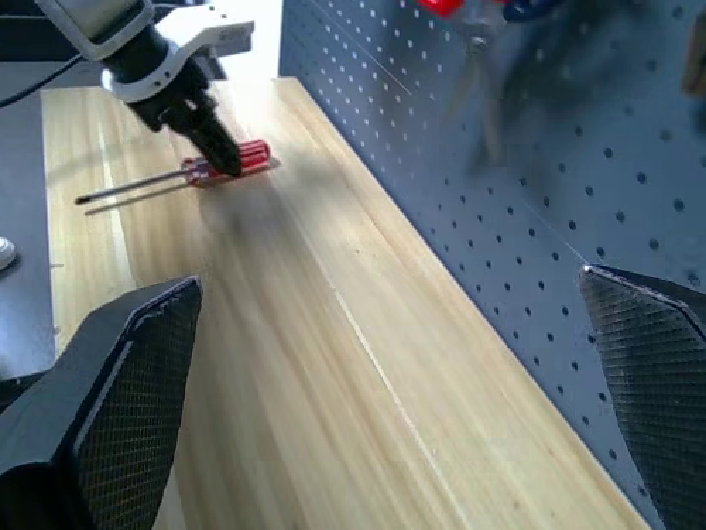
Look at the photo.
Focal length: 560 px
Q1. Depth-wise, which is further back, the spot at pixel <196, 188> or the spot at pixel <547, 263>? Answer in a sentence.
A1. I think the spot at pixel <196, 188>.

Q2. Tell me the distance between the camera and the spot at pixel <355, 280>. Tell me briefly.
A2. About 427 mm.

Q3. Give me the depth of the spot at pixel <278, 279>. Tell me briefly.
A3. Somewhere near 416 mm.

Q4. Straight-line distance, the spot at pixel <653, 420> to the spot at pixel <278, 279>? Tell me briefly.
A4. About 348 mm apart.

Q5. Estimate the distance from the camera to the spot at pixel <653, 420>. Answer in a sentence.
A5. The spot at pixel <653, 420> sits about 82 mm away.

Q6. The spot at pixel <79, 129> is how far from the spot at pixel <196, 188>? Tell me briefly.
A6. About 159 mm apart.

